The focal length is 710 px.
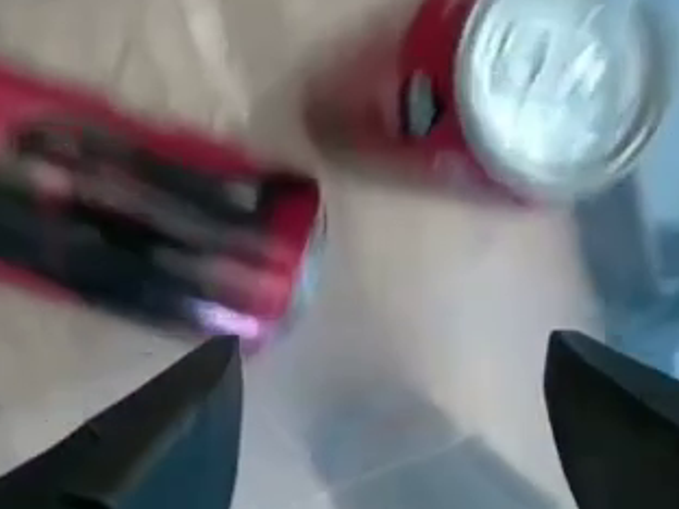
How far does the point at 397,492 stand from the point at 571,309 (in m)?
0.111

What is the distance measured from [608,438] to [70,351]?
218 millimetres

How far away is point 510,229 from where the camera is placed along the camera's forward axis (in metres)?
0.302

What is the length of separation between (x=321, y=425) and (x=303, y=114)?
0.412ft

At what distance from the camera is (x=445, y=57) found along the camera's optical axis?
0.165m

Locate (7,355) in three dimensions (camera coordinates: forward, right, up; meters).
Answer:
(0.252, -0.121, -0.037)

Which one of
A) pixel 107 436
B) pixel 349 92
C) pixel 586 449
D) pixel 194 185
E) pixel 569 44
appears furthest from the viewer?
pixel 349 92

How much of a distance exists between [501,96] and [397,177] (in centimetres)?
12.6

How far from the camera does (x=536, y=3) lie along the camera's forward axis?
160mm

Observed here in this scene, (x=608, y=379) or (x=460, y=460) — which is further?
(x=460, y=460)

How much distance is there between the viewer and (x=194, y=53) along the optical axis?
0.848 feet

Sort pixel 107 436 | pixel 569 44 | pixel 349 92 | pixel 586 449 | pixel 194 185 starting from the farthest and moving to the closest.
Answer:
1. pixel 349 92
2. pixel 194 185
3. pixel 569 44
4. pixel 586 449
5. pixel 107 436

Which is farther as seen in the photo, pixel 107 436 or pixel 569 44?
pixel 569 44

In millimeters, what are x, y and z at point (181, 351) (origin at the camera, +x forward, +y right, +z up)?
(270, -61, -37)

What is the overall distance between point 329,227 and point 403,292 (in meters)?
0.042

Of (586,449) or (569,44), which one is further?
(569,44)

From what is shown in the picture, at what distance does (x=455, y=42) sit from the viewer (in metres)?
0.160

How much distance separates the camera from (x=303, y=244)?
202mm

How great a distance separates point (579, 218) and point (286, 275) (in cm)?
16.6

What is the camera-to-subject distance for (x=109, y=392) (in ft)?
0.866

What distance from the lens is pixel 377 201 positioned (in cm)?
28.4

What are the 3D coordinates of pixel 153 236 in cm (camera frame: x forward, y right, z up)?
(18.7, -5.0, 0.5)

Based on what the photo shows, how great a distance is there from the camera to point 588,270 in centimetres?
31.5
